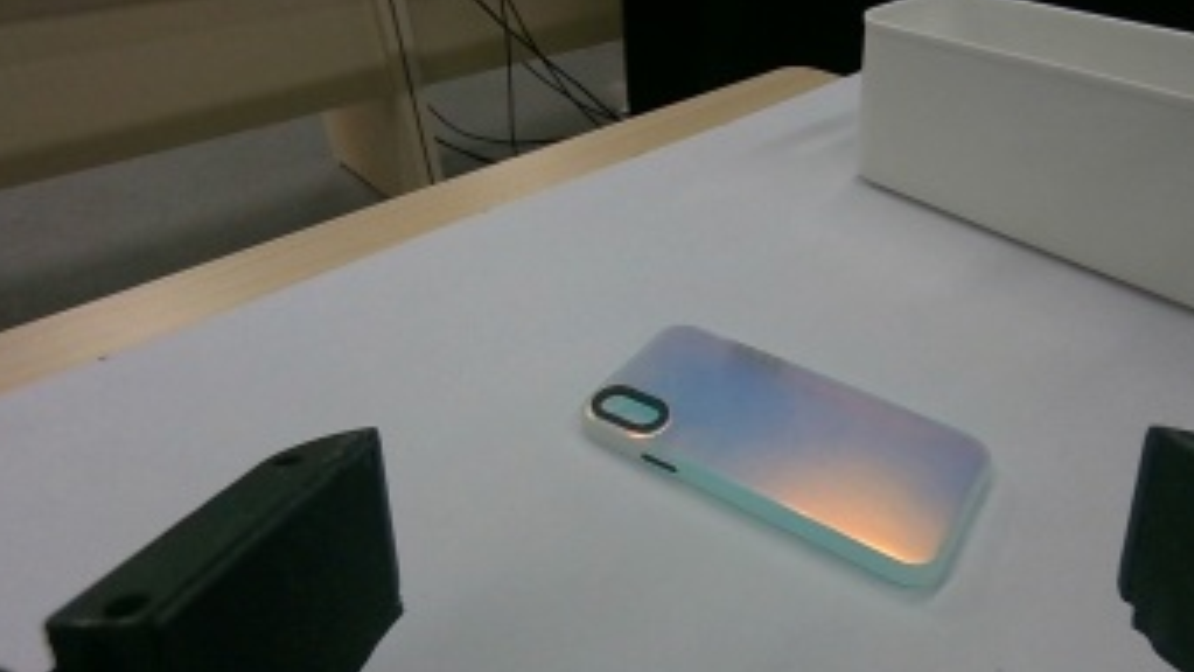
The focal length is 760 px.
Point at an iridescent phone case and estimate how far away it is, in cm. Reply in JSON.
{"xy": [824, 460], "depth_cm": 28.5}
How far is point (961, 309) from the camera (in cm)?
36.8
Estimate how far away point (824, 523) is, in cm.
25.8
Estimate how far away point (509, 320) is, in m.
0.36
